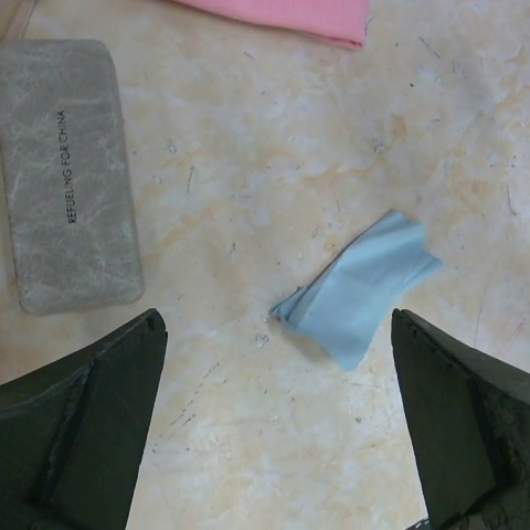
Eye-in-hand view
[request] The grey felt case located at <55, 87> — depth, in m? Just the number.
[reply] 0.248
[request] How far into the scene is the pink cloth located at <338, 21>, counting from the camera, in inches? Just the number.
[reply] 12.4
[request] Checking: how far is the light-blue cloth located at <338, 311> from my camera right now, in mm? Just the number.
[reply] 297
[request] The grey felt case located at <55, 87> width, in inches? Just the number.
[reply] 2.6
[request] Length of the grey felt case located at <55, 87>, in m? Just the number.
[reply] 0.157
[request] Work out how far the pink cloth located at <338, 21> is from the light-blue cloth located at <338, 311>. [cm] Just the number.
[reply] 21.2
